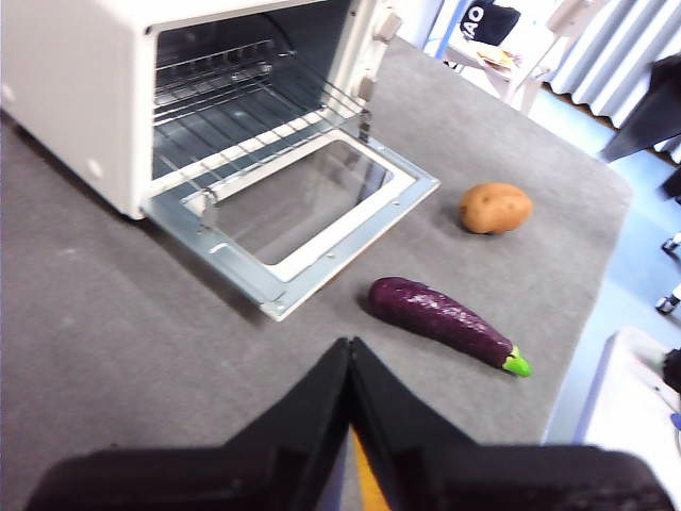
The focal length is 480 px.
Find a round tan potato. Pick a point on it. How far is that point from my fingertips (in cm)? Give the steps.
Where the fingertips would meet: at (352, 372), depth ≈ 12.3 cm
Round tan potato: at (495, 208), depth ≈ 57.2 cm
Forward = object depth - fingertip depth = 57.2 - 12.3 = 44.9 cm
Right of the fingertips ≈ 17.3 cm
Down from the fingertips ≈ -8.6 cm
Straight-line distance = √(forward² + right² + down²) = √(44.9² + 17.3² + (-8.6)²) = 48.9 cm
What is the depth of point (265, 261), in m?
0.47
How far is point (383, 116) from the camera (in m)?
0.73
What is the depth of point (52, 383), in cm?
33.6
